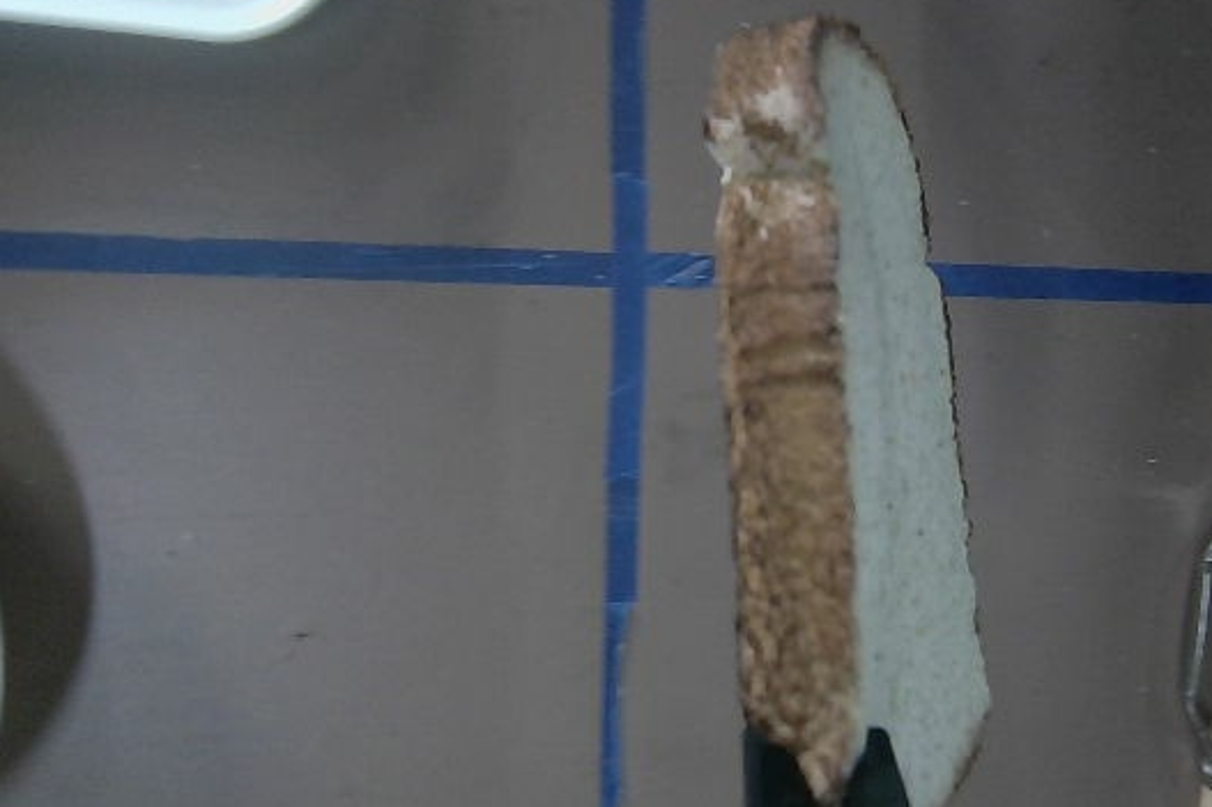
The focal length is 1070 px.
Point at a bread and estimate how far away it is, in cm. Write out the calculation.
Pixel: (856, 592)
Opposite edges: (789, 23), (868, 724)
Size in the image = √((868 − 789)² + (724 − 23)²) = 705 px
Physical size ≈ 8.9 cm
Depth = focal length × physical size / size in the image = 1070 × 8.9 / 705 = 13.5 cm
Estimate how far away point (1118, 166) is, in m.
0.331
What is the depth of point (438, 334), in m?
0.302
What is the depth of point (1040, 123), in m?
0.323
